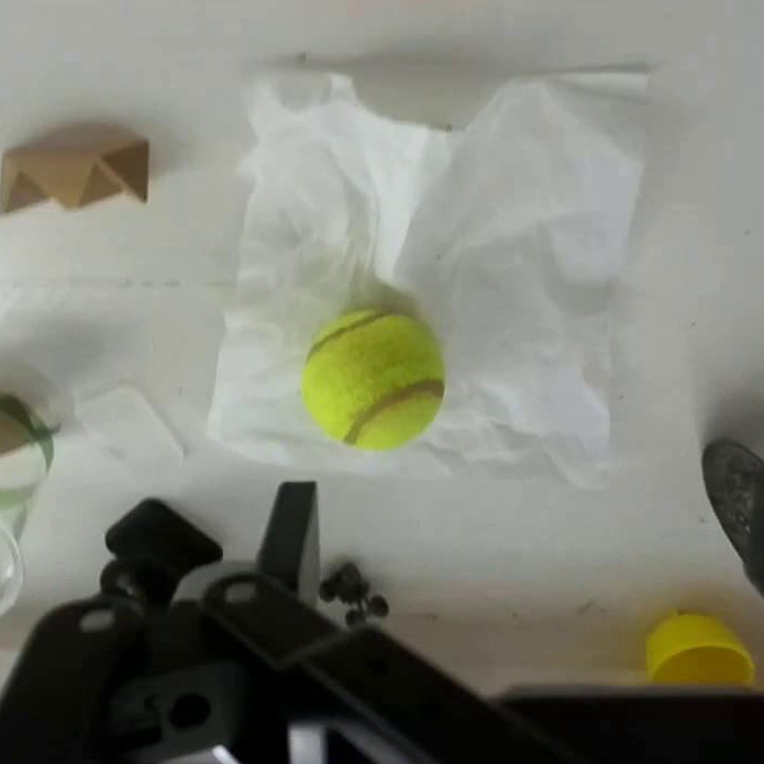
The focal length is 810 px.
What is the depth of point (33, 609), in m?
0.495
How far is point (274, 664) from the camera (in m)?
0.097
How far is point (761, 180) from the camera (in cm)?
33.9
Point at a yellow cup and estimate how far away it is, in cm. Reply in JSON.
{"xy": [696, 655], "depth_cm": 48.0}
